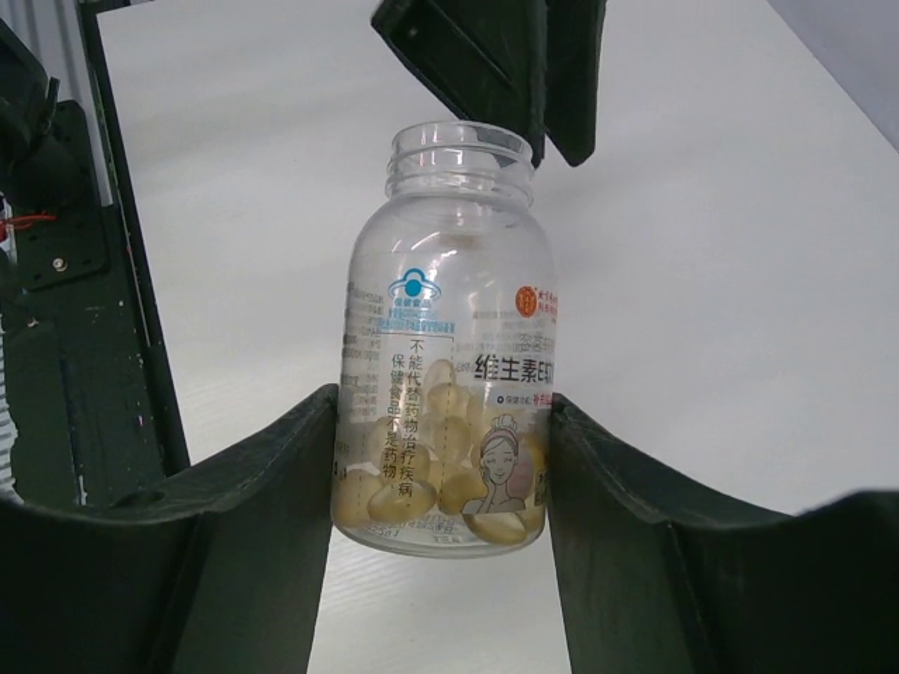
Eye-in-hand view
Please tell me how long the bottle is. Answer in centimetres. 9.2 cm.
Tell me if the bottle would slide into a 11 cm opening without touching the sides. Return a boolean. True
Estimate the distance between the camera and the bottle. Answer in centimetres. 11.0 cm.
